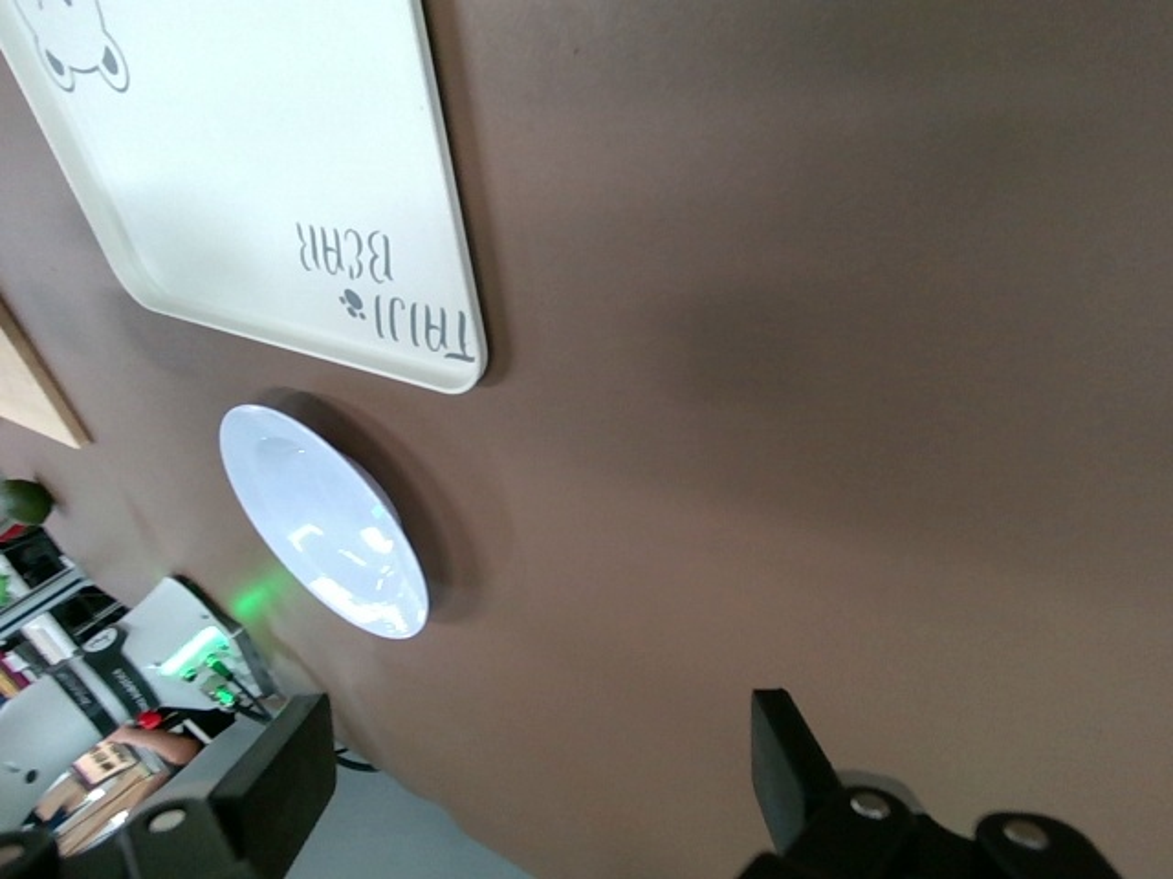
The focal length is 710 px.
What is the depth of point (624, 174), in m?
0.279
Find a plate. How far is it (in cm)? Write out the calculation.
Position in the image: (316, 508)
Edges: (224, 419), (425, 619)
Span in pixels = sqrt((425 - 224)^2 + (619 - 419)^2) = 284 px
Actual span: about 21.5 cm
Depth = focal length * actual span / span in pixels = 710 * 21.5 / 284 = 53.8 cm
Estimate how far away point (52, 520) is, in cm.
132.0
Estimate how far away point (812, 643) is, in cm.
35.9
